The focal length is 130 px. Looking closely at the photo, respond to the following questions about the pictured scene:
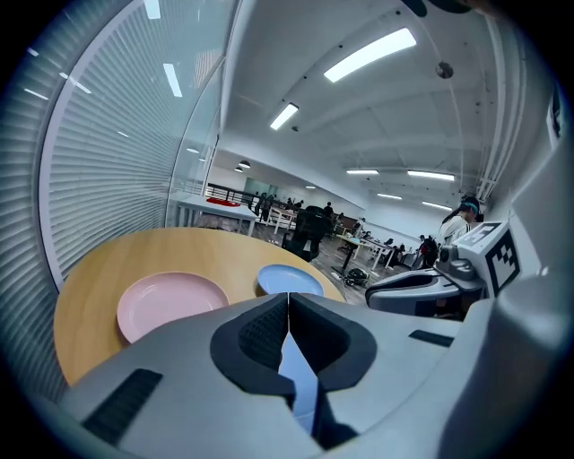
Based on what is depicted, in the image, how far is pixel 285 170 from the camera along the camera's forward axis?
491.9 cm

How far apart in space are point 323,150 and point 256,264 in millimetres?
5903

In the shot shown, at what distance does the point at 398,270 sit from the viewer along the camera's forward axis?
4.305 metres

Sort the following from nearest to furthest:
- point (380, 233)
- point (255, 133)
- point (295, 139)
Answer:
point (255, 133)
point (295, 139)
point (380, 233)

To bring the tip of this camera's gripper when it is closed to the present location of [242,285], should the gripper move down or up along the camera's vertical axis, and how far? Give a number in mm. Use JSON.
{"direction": "down", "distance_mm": 137}

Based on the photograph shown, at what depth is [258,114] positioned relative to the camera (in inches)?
142.14

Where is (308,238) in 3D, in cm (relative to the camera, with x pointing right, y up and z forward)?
(30.7, -12.9, 187.8)

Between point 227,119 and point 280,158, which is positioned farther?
point 280,158

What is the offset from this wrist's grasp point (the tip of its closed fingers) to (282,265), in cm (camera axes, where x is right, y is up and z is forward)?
(-3.0, -11.2, 48.5)

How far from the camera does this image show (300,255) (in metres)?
1.859

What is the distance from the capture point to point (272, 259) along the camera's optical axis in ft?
2.285

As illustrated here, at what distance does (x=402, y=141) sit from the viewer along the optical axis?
2809 millimetres

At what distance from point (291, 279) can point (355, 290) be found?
2.250 metres

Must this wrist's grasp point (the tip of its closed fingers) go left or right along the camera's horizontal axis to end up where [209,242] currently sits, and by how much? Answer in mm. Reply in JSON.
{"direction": "left", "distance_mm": 412}

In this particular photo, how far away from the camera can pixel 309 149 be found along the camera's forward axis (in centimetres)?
491.7

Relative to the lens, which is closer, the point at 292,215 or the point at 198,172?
the point at 198,172

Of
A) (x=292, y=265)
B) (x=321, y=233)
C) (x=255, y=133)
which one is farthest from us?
(x=255, y=133)

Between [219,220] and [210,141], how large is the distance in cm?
228.0

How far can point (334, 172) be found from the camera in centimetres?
574.3

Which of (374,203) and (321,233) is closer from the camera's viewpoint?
(321,233)

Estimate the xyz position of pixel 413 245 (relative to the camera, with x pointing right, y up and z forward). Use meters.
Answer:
(6.048, -0.789, 5.140)

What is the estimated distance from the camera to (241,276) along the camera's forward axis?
0.474 meters

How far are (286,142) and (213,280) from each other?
17.367 ft

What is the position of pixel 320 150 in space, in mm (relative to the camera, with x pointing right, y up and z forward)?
(1386, 3244, 5070)

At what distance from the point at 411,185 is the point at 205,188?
8105mm

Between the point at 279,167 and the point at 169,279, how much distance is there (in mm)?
5104

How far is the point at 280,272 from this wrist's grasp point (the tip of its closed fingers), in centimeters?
47.6
